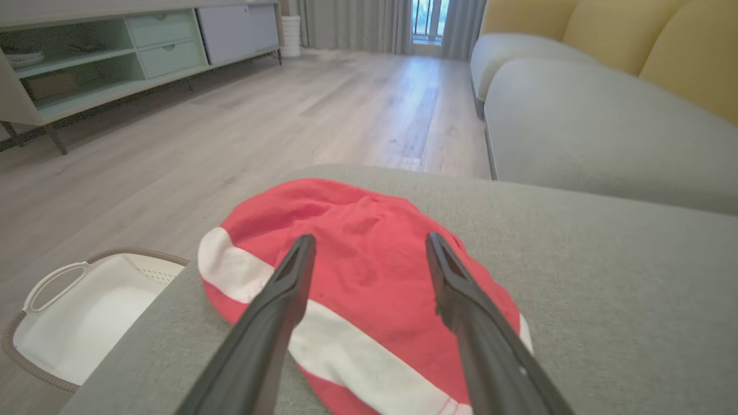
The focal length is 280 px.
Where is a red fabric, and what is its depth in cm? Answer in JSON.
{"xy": [370, 228], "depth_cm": 23.2}
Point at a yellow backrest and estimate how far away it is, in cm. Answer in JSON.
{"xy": [613, 27], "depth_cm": 140.3}
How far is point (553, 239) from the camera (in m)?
0.264
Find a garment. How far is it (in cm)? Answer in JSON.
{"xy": [372, 349], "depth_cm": 16.3}
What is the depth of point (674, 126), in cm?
57.1
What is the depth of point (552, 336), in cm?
18.6
